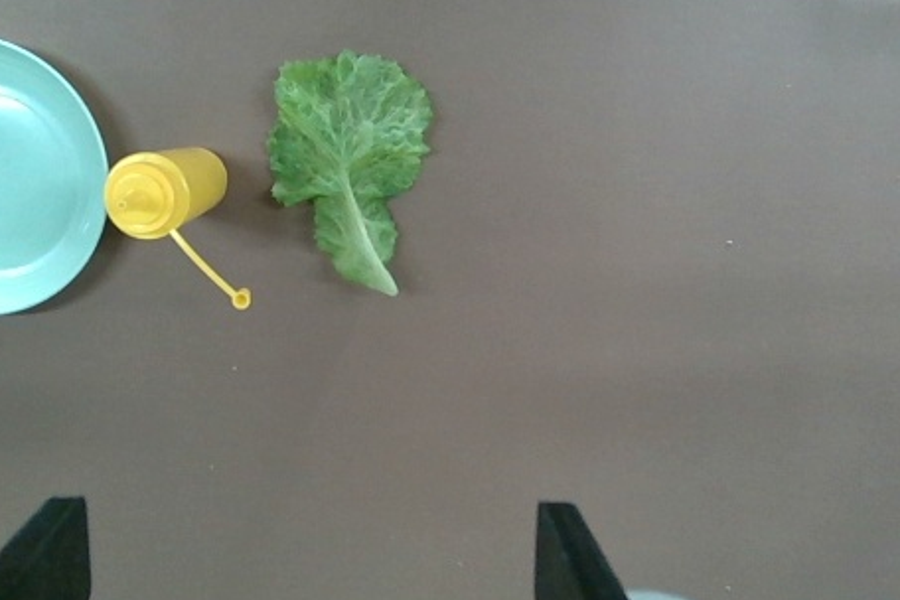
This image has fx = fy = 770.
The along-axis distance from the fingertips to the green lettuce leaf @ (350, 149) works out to 379 millimetres.
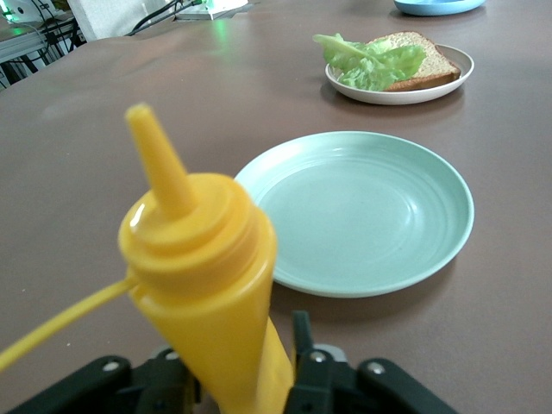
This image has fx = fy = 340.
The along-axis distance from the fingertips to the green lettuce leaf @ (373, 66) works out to 310 millimetres.
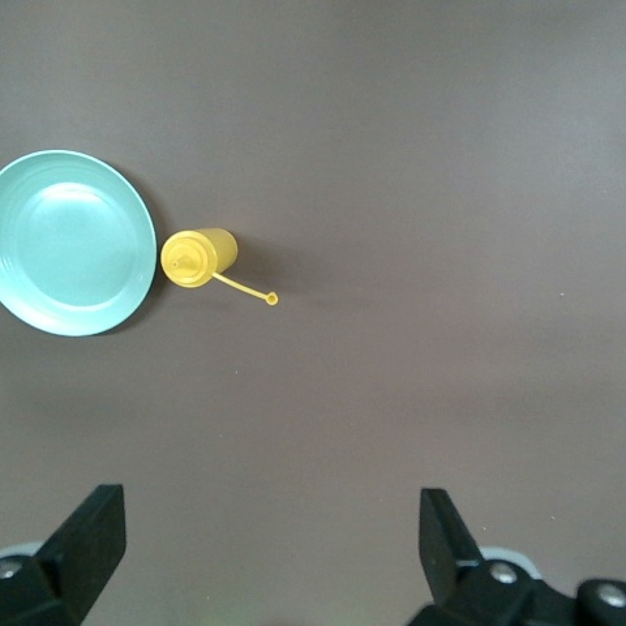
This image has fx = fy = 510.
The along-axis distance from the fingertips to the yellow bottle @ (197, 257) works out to 259 millimetres.
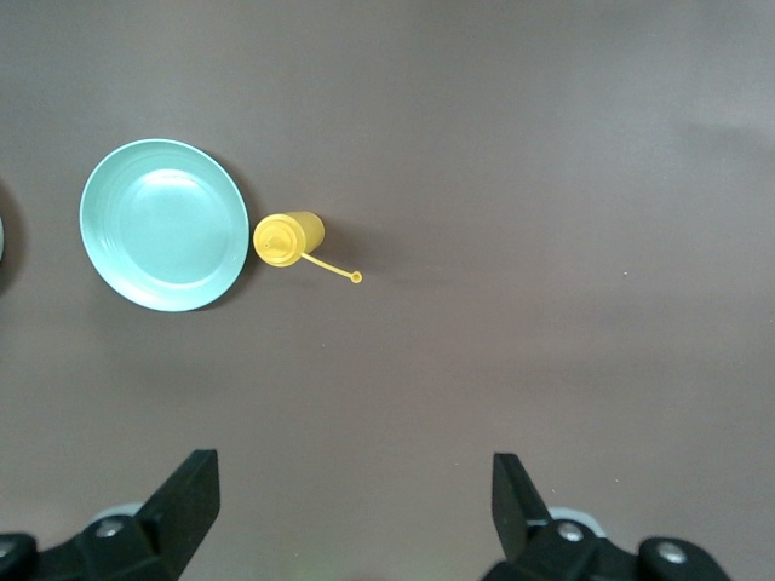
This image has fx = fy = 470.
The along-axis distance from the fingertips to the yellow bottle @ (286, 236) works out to 259 millimetres.
